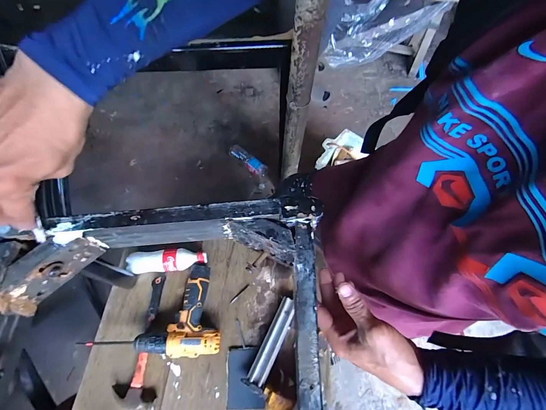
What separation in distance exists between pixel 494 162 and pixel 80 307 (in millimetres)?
1200

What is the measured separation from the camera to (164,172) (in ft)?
4.600

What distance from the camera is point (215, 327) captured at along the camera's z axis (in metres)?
0.673

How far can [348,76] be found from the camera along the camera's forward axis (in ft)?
5.850

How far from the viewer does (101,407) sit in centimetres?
60.4

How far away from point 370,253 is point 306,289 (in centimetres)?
16.6

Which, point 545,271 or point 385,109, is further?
point 385,109

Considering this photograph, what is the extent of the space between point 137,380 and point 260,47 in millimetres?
885

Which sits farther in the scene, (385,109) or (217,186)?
(385,109)

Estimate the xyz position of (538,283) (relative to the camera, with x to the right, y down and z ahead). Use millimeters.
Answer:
(189, 55, 198)

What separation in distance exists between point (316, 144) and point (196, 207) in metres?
1.195

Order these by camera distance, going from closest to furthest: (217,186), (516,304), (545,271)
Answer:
(545,271) < (516,304) < (217,186)

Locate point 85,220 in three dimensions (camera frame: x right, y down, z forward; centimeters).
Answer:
(-22.9, 1.9, 34.0)

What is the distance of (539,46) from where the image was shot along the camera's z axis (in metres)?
0.164

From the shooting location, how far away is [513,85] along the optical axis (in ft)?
0.599

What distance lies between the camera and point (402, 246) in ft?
1.168

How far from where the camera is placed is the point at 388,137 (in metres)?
1.599

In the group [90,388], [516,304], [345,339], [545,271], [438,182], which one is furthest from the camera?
[90,388]

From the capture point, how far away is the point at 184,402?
24.01 inches

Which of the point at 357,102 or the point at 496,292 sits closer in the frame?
the point at 496,292

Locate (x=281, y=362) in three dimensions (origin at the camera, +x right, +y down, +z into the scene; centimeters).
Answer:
(1.9, 35.2, 62.3)

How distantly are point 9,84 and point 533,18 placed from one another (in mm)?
372

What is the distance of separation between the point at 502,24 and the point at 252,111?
1.515 m
